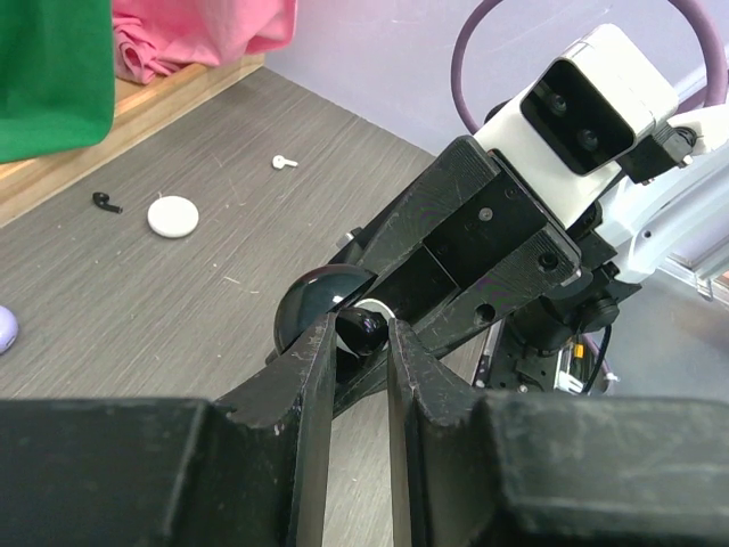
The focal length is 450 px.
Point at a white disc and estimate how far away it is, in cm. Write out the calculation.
Pixel: (173, 215)
Opposite edges: (148, 217), (198, 217)
Span in pixels = 198 - 148 = 50 px
True span ≈ 4.9 cm
Depth = focal length × true span / span in pixels = 450 × 4.9 / 50 = 44.1 cm
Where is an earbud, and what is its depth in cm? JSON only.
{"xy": [103, 198], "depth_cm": 45.7}
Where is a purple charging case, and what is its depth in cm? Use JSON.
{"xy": [8, 324], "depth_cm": 34.7}
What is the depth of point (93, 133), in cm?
42.7
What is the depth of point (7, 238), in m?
0.407
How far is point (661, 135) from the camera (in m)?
0.157
